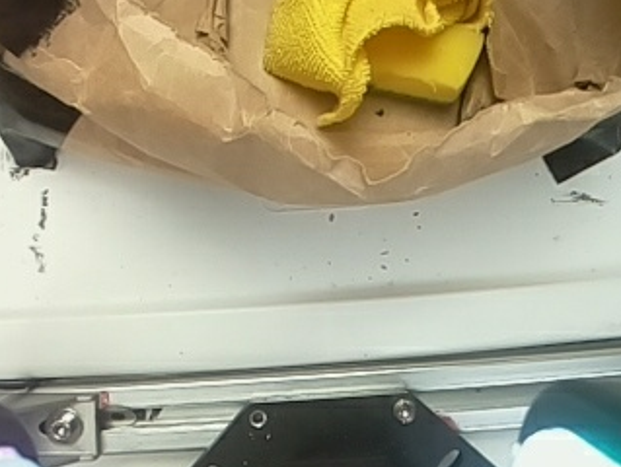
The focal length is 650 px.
- Order the bag @ (154, 111) and point (427, 57) by distance to the camera: which is closest?
- The bag @ (154, 111).
- Which of point (261, 454) and point (160, 45) is at the greater distance from the camera?
- Point (261, 454).
- Is the camera more than 400 millimetres away from point (343, 100)? True or false?
- False.
